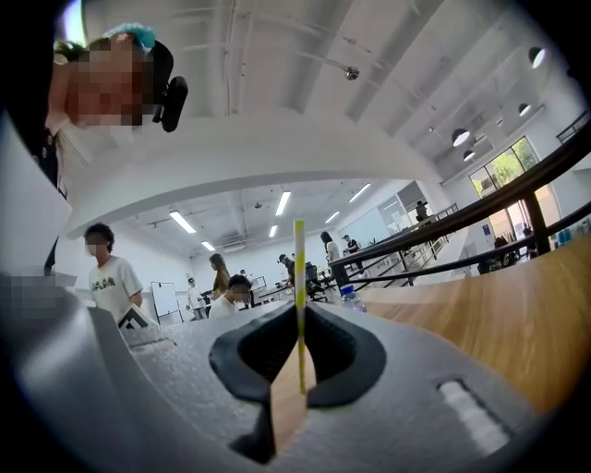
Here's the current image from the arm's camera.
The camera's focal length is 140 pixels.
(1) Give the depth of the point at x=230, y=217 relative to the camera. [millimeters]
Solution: It's 4364 millimeters away.
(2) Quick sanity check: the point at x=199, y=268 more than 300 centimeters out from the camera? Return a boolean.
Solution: true
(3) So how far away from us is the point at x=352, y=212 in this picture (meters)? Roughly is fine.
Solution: The point at x=352, y=212 sits about 5.83 meters away.
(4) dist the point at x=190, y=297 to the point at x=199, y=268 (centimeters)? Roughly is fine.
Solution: Looks like 137 centimeters.
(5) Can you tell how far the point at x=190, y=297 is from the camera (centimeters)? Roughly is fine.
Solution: That's 376 centimeters.
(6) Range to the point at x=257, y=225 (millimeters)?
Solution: Looks like 5432 millimeters.
